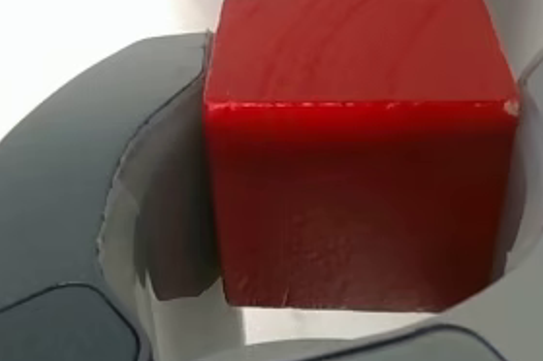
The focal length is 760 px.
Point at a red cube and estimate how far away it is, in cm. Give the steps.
Position in the image: (361, 129)
Endpoints: (204, 138), (514, 138)
Size in pixels = 514 - 204 = 310 px
Physical size ≈ 3.9 cm
Depth = focal length * physical size / size in pixels = 760 * 3.9 / 310 = 9.6 cm
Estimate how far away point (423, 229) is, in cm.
10.4
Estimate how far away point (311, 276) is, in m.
0.111
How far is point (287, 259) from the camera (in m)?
0.110
